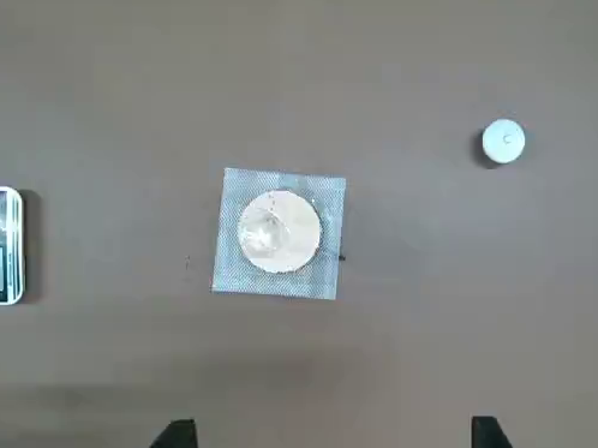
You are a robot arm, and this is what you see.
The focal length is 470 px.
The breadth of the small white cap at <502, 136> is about 50 mm.
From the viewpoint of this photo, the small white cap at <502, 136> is 570 mm away.
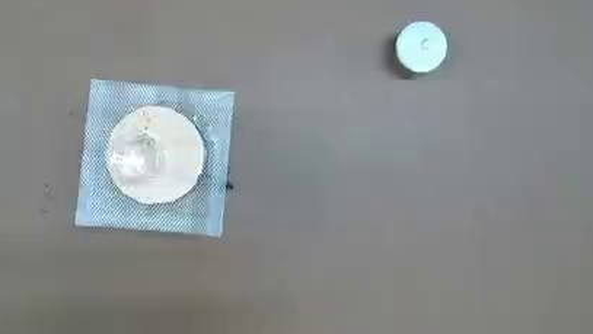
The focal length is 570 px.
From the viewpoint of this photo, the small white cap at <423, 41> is 582 mm away.
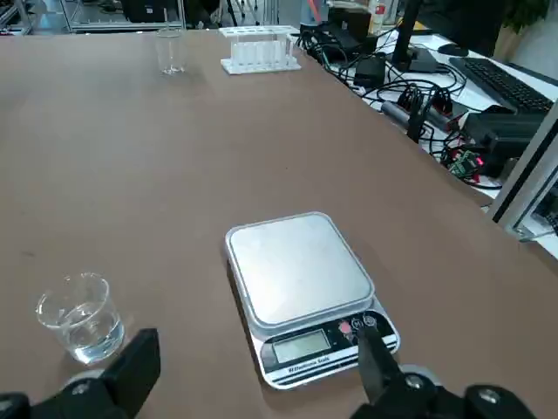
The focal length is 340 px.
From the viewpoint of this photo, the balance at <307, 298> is 360 mm away.
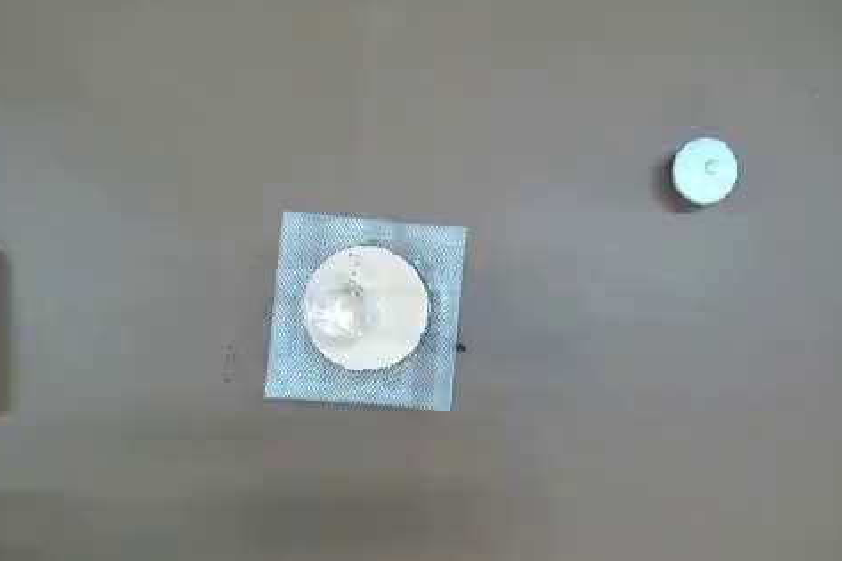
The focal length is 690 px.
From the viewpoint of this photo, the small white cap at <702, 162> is 557 mm away.
